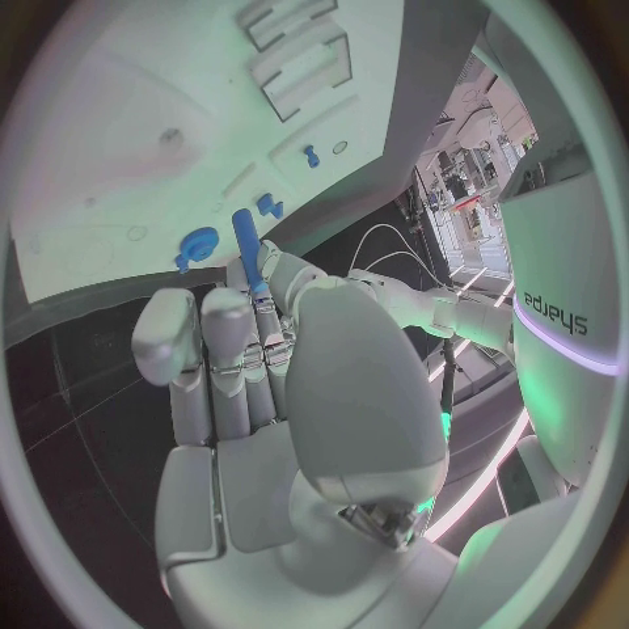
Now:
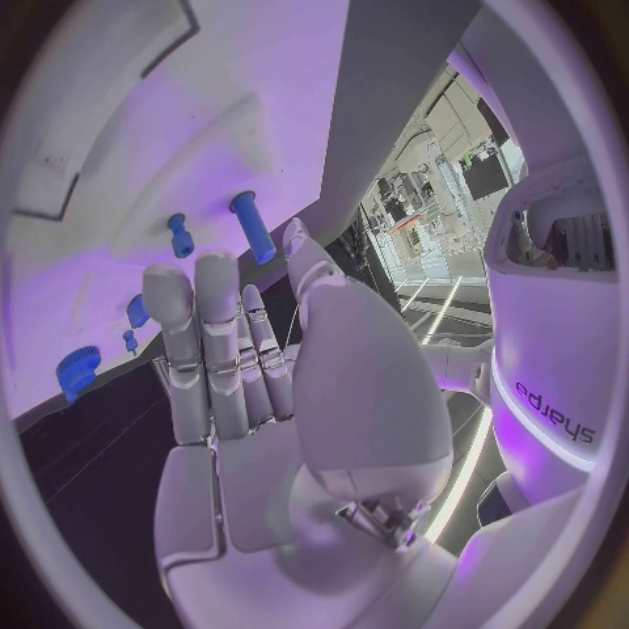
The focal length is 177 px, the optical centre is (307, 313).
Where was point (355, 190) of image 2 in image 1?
[409, 154]
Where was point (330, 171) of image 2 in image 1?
[390, 136]
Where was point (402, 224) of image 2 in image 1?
[462, 203]
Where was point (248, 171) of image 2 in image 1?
[345, 130]
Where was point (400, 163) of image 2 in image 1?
[461, 137]
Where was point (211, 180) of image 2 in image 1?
[329, 131]
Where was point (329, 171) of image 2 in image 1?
[389, 136]
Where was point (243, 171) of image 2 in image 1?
[343, 129]
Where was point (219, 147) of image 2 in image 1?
[337, 116]
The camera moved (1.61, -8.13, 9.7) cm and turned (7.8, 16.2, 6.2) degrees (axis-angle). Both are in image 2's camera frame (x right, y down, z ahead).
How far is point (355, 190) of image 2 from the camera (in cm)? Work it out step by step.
Match in image 1: (409, 154)
Lens distortion: too large to triangulate
Depth by eye ~ 27.9 cm
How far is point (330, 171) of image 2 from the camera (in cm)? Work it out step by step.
Match in image 1: (390, 136)
Lens distortion: too large to triangulate
Depth by eye ~ 17.3 cm
